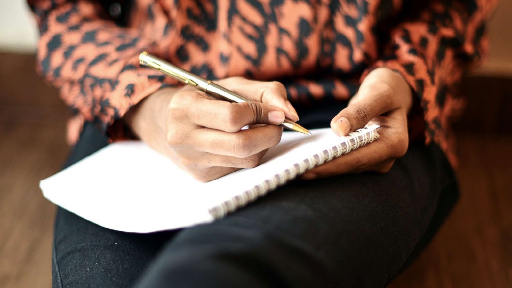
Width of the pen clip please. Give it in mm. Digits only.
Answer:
4
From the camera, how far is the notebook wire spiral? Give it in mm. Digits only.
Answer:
398
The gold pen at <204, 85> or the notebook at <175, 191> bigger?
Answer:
notebook
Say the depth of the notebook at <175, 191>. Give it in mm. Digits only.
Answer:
431
